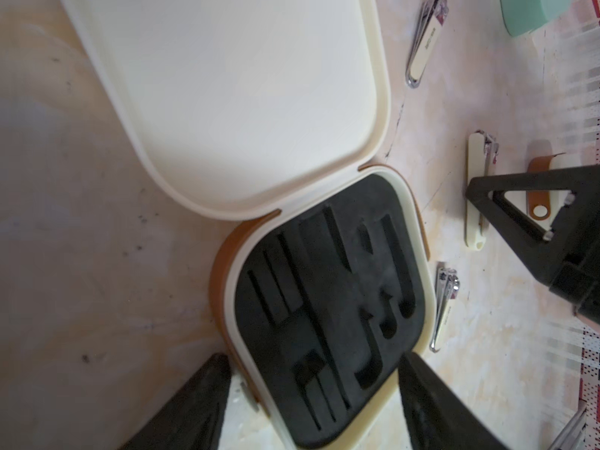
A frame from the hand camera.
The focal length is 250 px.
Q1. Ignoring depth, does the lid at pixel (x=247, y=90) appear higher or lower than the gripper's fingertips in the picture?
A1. higher

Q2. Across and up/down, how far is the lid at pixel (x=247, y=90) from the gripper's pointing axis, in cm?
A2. 2.4 to the left, 8.7 up

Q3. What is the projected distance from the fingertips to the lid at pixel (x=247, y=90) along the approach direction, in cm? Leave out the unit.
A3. 4.1

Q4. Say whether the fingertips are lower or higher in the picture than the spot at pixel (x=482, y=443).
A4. higher

